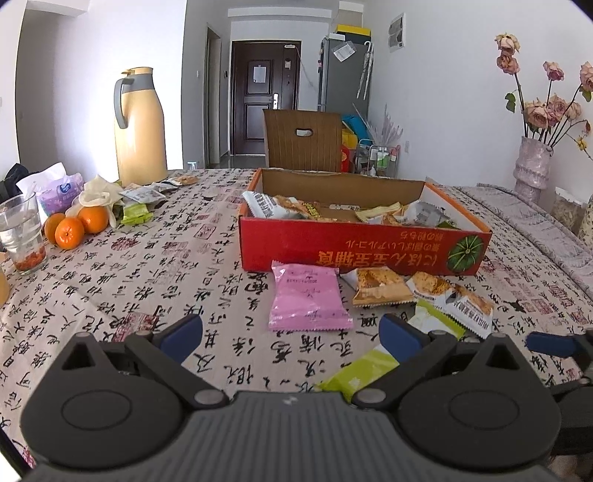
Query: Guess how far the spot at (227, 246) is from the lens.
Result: In this image, the depth of the spot at (227, 246) is roughly 14.6 in.
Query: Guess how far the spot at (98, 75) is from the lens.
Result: In this image, the depth of the spot at (98, 75) is roughly 79.9 in.
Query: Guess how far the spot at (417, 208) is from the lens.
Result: In this image, the depth of the spot at (417, 208) is roughly 12.8 in.
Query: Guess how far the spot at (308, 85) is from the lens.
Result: In this image, the depth of the spot at (308, 85) is roughly 162.3 in.
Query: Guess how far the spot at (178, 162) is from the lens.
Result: In this image, the depth of the spot at (178, 162) is roughly 103.6 in.
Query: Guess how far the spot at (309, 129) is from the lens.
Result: In this image, the depth of the spot at (309, 129) is roughly 48.3 in.
